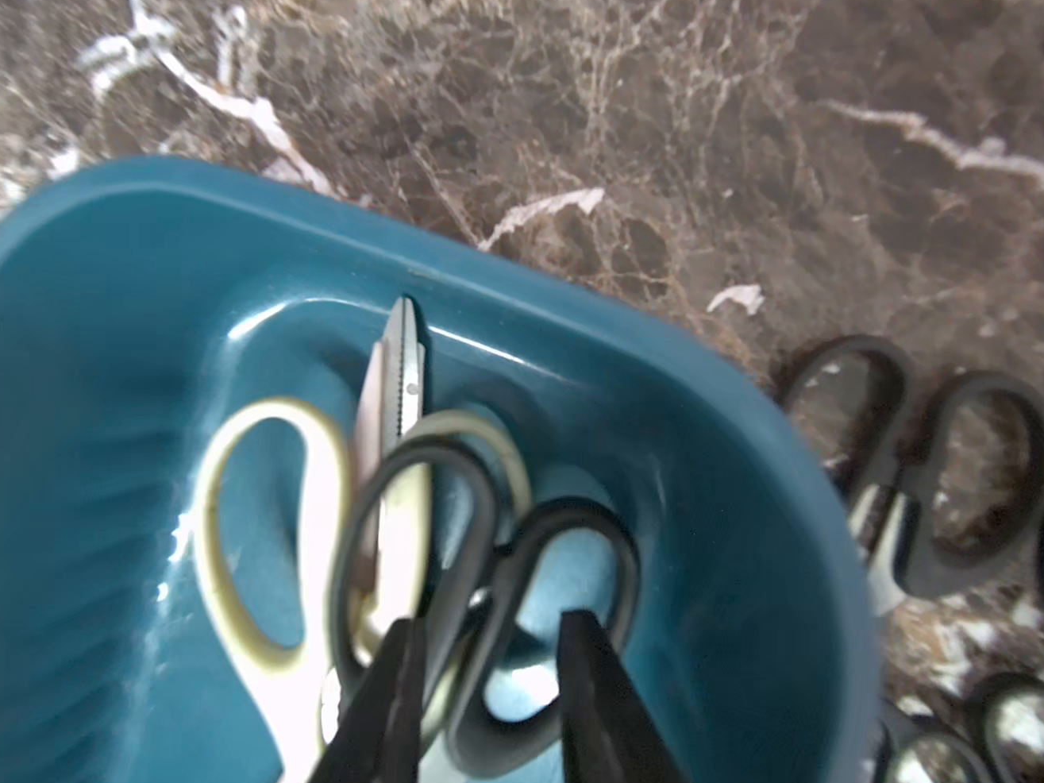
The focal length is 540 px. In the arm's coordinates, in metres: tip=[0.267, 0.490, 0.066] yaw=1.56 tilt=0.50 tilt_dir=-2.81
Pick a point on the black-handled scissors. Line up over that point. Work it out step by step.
Black-handled scissors: at (487, 560)
Where the gripper would land: (503, 588)
Gap right in the image ≈ -0.003 m
Gap up in the image ≈ 0.006 m
Image right, in the arm's axes = (cos(yaw), sin(yaw)) = (cos(1.56), sin(1.56)) = (0.011, 1.000)
Image up, in the arm's axes = (-sin(yaw), cos(yaw)) = (-1.000, 0.011)
Move = gap right · image right + gap up · image up = -0.003 · (0.011, 1.000) + 0.006 · (-1.000, 0.011) = (-0.006, -0.003) m
Target = tip + move = (0.267, 0.490) + (-0.006, -0.003) = (0.261, 0.487) m
Length of the move = √((-0.006)² + (-0.003)²) = 0.007 m
Lined up to begin with (within 0.02 m)? 0.007 < 0.02, so yes
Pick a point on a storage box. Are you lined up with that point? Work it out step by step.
Storage box: at (54, 445)
Where the gripper would land: (503, 588)
Gap right in the image ≈ -0.099 m
Gap up in the image ≈ 0.029 m
Image right, in the arm's axes = (cos(yaw), sin(yaw)) = (cos(1.56), sin(1.56)) = (0.011, 1.000)
Image up, in the arm's axes = (-sin(yaw), cos(yaw)) = (-1.000, 0.011)
Move = gap right · image right + gap up · image up = -0.099 · (0.011, 1.000) + 0.029 · (-1.000, 0.011) = (-0.030, -0.099) m
Target = tip + move = (0.267, 0.490) + (-0.030, -0.099) = (0.237, 0.391) m
Length of the move = √((-0.030)² + (-0.099)²) = 0.103 m
Lined up (within 0.02 m)? 0.103 ≥ 0.02, so no
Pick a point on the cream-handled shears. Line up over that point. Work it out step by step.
Cream-handled shears: at (323, 511)
Where the gripper would land: (503, 588)
Gap right in the image ≈ -0.045 m
Gap up in the image ≈ 0.013 m
Image right, in the arm's axes = (cos(yaw), sin(yaw)) = (cos(1.56), sin(1.56)) = (0.011, 1.000)
Image up, in the arm's axes = (-sin(yaw), cos(yaw)) = (-1.000, 0.011)
Move = gap right · image right + gap up · image up = -0.045 · (0.011, 1.000) + 0.013 · (-1.000, 0.011) = (-0.013, -0.045) m
Target = tip + move = (0.267, 0.490) + (-0.013, -0.045) = (0.254, 0.445) m
Length of the move = √((-0.013)² + (-0.045)²) = 0.047 m
Lined up to begin with (within 0.02 m)? 0.047 ≥ 0.02, so no
